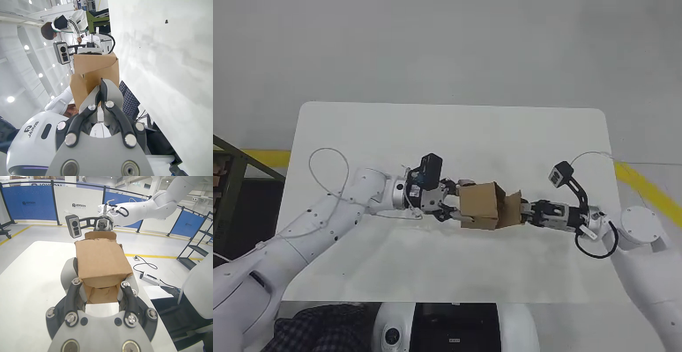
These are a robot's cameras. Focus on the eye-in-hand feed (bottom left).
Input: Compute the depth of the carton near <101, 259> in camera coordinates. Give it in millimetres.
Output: 101
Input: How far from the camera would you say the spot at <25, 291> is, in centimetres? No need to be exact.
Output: 26
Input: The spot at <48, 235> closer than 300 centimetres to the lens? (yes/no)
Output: yes
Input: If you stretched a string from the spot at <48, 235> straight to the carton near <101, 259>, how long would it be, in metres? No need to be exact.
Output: 2.48
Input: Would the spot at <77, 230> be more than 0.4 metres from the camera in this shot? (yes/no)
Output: no
